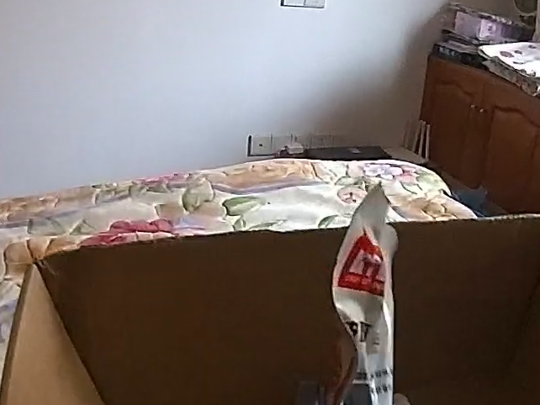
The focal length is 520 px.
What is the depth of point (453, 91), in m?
1.94
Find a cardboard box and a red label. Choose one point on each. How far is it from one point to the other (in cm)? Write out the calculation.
Cardboard box: pixel (152, 353), depth ≈ 24.7 cm
Red label: pixel (362, 273), depth ≈ 13.9 cm
Gap across the image ≈ 10.8 cm
Depth gap = 24.7 - 13.9 = 10.8 cm
Straight-line distance = √(gap across the image² + depth gap²) = √(10.8² + 10.8²) = 15.3 cm
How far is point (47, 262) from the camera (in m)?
0.20
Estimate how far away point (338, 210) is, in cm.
114.7
